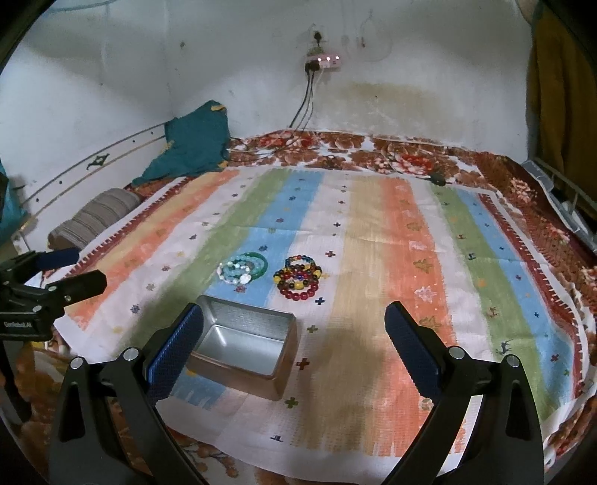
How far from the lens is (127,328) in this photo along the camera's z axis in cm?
30.5

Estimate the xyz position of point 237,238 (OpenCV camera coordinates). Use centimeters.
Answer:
(-13.8, -1.2, 51.4)

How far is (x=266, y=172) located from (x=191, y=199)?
301 millimetres

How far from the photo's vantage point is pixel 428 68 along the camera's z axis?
2.277 feet

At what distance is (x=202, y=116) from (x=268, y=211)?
0.89 m

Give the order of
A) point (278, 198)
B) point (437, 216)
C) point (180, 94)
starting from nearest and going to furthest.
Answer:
point (437, 216) < point (278, 198) < point (180, 94)

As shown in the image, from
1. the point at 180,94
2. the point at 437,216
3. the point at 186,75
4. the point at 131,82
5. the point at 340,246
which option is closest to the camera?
the point at 340,246

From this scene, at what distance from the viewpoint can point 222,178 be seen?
81.6 centimetres

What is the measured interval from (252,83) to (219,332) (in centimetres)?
116.9

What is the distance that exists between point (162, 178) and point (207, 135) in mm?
331

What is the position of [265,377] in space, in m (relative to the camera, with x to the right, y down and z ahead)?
(-0.031, 0.132, 0.197)

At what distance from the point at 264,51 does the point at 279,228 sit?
981 millimetres

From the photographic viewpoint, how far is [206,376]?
0.25m

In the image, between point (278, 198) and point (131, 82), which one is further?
point (131, 82)

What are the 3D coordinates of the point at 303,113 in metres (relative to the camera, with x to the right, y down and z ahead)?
(0.027, -0.643, 1.010)

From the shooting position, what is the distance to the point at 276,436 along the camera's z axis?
7.48 inches

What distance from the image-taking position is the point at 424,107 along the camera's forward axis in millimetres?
817

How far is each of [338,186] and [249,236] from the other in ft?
1.14

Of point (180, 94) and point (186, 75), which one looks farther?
point (180, 94)

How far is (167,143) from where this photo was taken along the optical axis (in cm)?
110.5

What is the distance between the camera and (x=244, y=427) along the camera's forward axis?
0.20 m

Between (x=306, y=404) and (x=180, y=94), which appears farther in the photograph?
(x=180, y=94)

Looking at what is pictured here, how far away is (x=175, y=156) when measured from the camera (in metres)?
0.91
